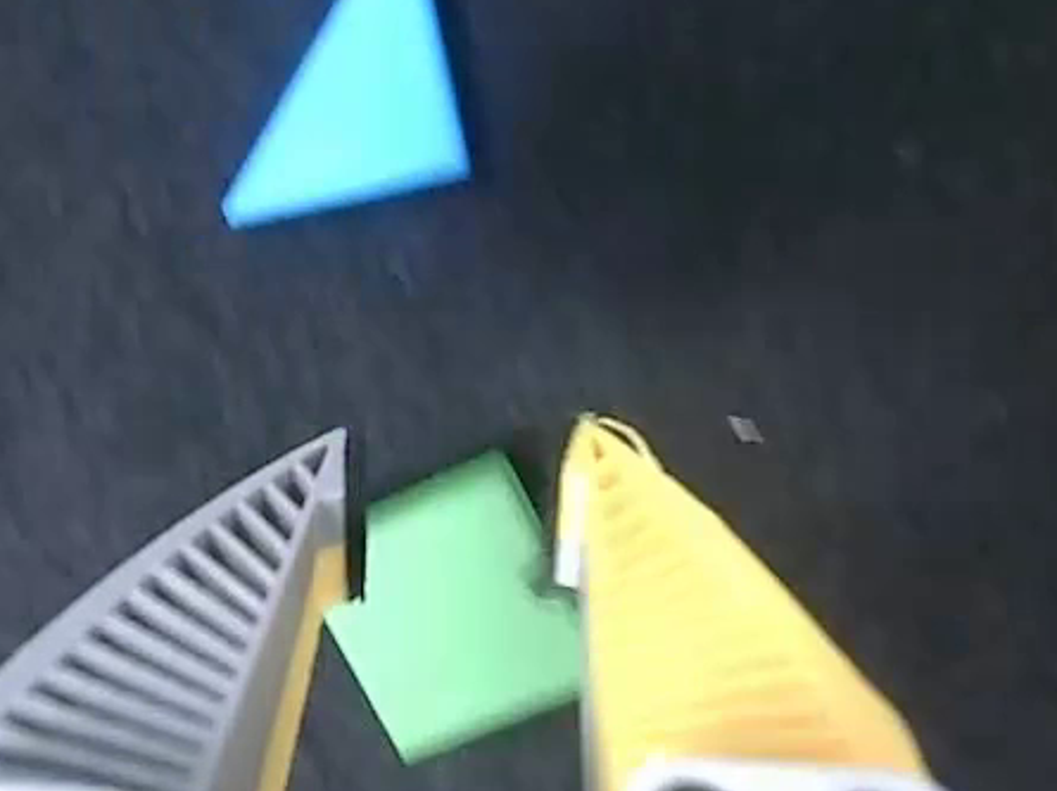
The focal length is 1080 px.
What's the green square's width?
Options: 3.1 cm | 1.5 cm
3.1 cm
Q: distance between the green square at (450, 642) and the black cloth at (820, 20)?
Options: 9.9 cm | 5.0 cm
9.9 cm
